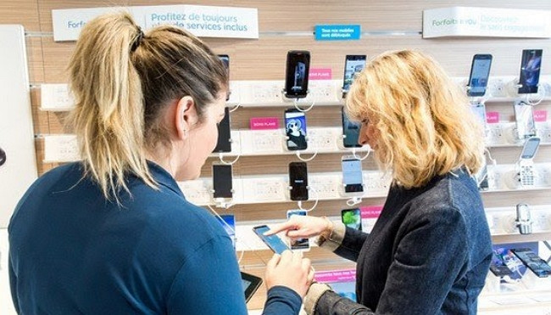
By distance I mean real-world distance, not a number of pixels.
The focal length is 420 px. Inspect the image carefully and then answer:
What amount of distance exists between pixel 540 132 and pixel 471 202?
1.45 m

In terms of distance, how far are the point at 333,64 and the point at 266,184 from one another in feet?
2.07

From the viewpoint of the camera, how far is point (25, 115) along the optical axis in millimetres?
1775

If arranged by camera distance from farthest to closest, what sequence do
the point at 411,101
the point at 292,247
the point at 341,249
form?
the point at 292,247 > the point at 341,249 > the point at 411,101

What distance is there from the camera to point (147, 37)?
2.22 feet

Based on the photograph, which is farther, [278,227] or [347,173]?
[347,173]

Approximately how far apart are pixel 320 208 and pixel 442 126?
1101 millimetres

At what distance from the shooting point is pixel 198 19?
1787 millimetres

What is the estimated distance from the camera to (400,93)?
97cm

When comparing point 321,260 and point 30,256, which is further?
point 321,260

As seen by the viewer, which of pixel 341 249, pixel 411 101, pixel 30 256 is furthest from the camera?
pixel 341 249

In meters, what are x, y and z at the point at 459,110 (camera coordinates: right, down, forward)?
(0.42, -0.11, 0.97)

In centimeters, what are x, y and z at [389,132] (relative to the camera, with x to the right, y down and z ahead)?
(26, -6, 98)

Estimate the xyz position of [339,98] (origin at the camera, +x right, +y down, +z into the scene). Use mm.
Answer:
(288, -263, 1896)

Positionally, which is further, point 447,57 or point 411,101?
point 447,57

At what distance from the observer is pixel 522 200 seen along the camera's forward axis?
2.14 m

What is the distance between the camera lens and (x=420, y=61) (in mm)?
997

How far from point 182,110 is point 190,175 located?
14cm

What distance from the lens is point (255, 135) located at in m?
1.86

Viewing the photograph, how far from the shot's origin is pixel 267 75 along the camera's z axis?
1.91 metres

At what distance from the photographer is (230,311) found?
60 centimetres

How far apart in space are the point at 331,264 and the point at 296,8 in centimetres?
122

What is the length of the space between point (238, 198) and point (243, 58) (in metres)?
0.63
